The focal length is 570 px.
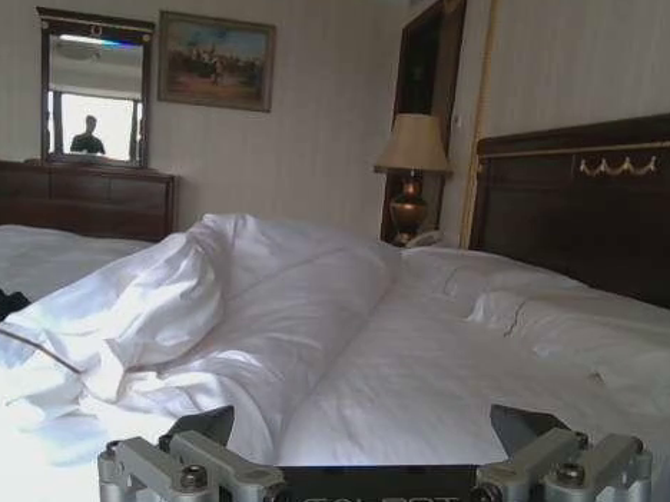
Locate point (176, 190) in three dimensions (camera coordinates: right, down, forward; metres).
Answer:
(-1.153, -0.434, 4.148)

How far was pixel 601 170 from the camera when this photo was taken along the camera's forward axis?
73.17 inches

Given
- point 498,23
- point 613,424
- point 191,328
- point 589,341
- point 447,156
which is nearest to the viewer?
point 191,328

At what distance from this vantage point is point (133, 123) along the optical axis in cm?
403.6

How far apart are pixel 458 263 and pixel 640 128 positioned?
2.368ft

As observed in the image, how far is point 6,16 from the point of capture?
3.84 meters

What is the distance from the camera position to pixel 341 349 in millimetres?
1104

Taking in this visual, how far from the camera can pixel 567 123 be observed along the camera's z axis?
2144 millimetres

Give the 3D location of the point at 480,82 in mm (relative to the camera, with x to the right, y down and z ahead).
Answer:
(741, -858, 2934)

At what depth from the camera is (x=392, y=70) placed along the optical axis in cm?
437.9

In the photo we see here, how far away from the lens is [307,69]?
4258 millimetres

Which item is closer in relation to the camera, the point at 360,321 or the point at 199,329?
the point at 199,329

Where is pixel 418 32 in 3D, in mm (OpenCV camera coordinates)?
(578, -1505, 3985)

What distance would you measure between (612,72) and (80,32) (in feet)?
11.18

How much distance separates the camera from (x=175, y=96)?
4094 mm

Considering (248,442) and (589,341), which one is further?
(589,341)

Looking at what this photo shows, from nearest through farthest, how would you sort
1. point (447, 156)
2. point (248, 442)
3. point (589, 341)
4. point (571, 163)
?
point (248, 442) < point (589, 341) < point (571, 163) < point (447, 156)

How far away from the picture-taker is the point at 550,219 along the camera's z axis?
2135mm

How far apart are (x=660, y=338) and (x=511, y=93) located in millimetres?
1749

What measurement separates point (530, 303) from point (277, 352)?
81.4 centimetres

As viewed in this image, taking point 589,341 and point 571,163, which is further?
point 571,163

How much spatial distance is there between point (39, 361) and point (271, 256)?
1.823 ft

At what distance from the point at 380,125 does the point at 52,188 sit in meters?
2.36
